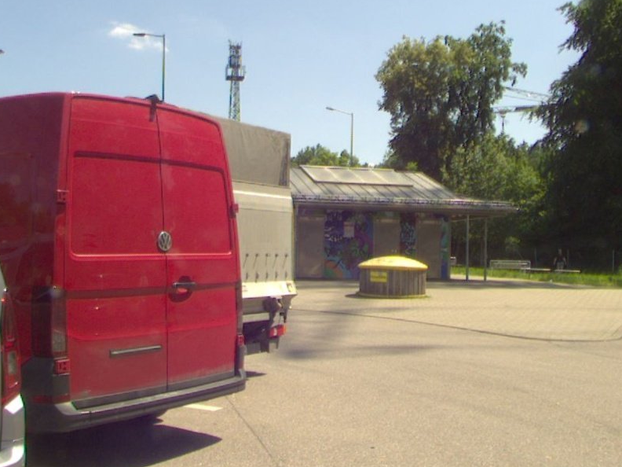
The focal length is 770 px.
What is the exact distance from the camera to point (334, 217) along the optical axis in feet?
96.8

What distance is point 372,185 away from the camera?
101 feet

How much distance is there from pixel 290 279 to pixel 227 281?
350cm

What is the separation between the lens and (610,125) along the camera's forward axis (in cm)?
5143

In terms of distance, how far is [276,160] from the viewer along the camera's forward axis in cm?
937

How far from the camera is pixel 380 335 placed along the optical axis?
13694mm

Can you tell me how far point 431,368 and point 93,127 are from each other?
20.3 ft

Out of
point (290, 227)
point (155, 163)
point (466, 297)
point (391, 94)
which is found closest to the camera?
point (155, 163)

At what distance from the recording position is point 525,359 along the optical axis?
35.4 feet

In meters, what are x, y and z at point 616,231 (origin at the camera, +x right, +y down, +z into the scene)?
(20.13, -0.10, 51.44)

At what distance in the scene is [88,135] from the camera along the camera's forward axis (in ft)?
16.6

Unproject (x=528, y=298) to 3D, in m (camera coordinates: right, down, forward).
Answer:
(6.07, 1.76, 21.72)

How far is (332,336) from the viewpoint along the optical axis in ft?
44.2

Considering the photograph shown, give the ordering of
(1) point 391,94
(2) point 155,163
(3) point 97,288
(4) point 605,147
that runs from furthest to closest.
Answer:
(1) point 391,94
(4) point 605,147
(2) point 155,163
(3) point 97,288

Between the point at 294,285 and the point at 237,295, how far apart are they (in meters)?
3.35

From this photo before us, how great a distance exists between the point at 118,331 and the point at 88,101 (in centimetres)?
150

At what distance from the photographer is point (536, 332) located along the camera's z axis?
46.1 ft

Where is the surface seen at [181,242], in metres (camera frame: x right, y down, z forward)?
(-0.96, 0.07, 5.66)

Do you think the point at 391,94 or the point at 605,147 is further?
the point at 391,94

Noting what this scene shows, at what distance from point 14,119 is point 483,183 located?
45184 millimetres

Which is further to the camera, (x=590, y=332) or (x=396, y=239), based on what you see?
(x=396, y=239)

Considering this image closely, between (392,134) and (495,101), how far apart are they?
9555mm
